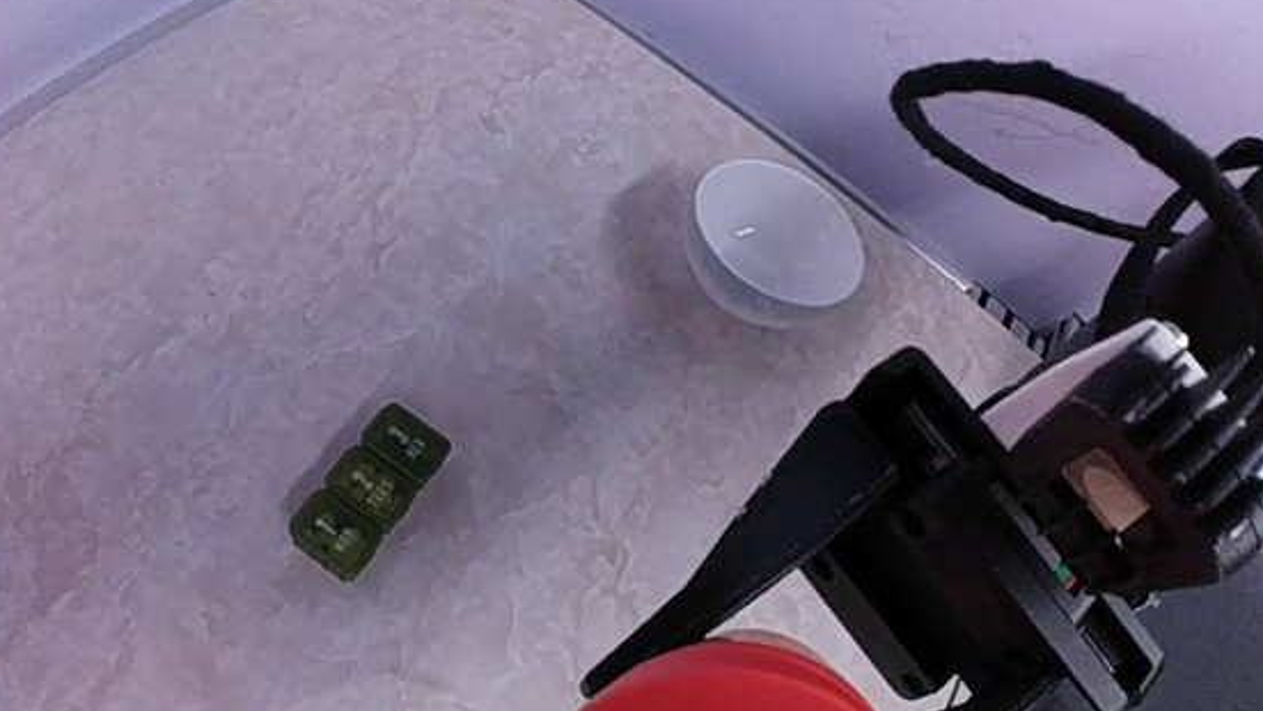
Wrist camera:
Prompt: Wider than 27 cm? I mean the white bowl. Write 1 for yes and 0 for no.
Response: 0

